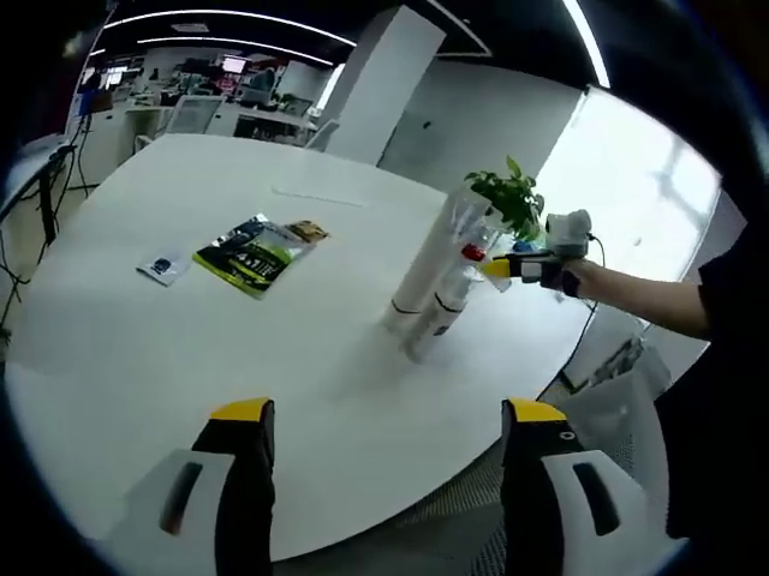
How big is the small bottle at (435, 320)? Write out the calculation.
Real size: about 15.0 cm
Edge pixels: (411, 359), (480, 249)
Size in pixels = sqrt((480 - 411)^2 + (359 - 249)^2) = 130 px
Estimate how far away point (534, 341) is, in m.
0.470
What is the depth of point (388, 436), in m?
0.200
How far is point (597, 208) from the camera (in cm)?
168.6
